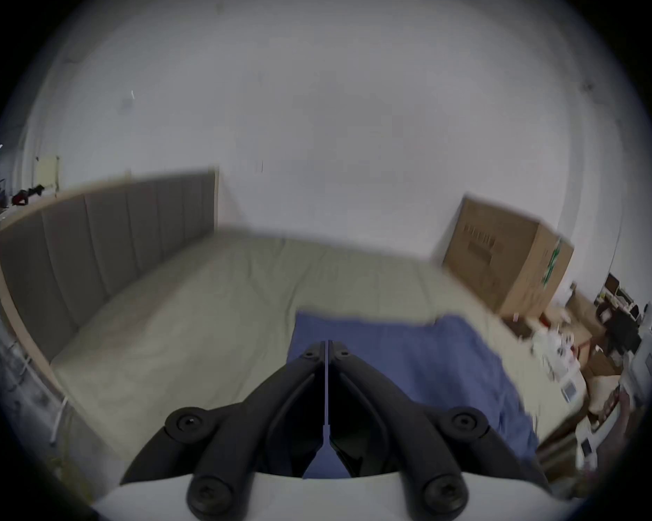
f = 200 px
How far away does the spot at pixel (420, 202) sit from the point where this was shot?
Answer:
42.3 inches or so.
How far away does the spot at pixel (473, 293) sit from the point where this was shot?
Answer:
34.3 inches or so.
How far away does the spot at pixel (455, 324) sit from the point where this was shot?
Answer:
21.7 inches or so.
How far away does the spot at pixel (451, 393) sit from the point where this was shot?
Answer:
13.4 inches or so.
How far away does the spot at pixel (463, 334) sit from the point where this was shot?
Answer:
20.6 inches or so.
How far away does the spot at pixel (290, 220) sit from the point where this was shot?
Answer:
44.4 inches or so.
